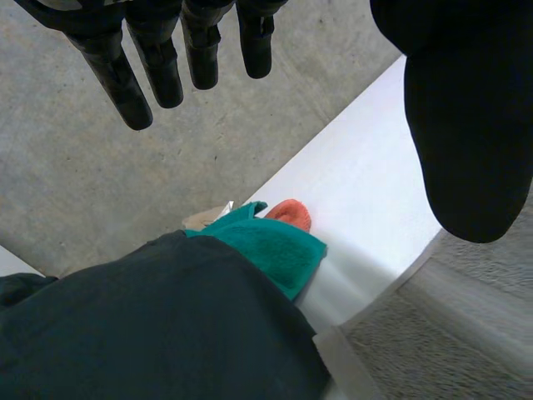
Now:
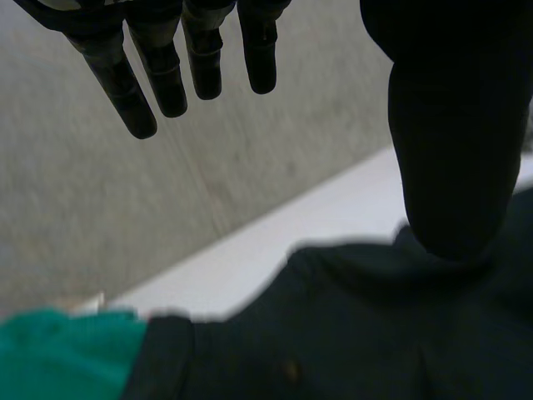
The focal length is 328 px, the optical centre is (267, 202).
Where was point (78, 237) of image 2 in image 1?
[189, 155]
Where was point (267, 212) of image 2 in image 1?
[370, 81]
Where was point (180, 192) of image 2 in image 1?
[271, 83]
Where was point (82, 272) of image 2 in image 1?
[203, 187]
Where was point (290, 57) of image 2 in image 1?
out of view
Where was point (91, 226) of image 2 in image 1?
[197, 141]
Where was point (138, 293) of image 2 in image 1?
[260, 195]
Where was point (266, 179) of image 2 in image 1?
[360, 41]
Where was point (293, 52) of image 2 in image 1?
out of view
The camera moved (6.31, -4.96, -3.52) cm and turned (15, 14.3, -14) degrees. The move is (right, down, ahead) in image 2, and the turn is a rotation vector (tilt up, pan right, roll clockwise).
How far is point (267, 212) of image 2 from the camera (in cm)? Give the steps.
Match in image 1: (370, 81)
Lens distortion: small
Without the rotation = (370, 81) rotated by (-15, -14.3, 14) degrees = (296, 191)
Shift in x = 296 - 267 = 29 px
Pixels from centre = 296 - 267 = 29 px
Depth = (focal length * move right - pixels from centre * move ahead) / shift = (328 * 6.31 - 29 * (-3.52)) / 29 = (2069.68 - (-102.08)) / 29 = 2171.76 / 29 = 74.9 cm
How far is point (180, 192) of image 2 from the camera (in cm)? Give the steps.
Match in image 1: (271, 83)
Lens distortion: small
Without the rotation = (271, 83) rotated by (-15, -14.3, 14) degrees = (208, 166)
Shift in x = 208 - 180 = 28 px
Pixels from centre = 208 - 267 = -59 px
Depth = (focal length * move right - pixels from centre * move ahead) / shift = (328 * 6.31 - (-59) * (-3.52)) / 28 = (2069.68 - 207.68) / 28 = 1862 / 28 = 66.5 cm
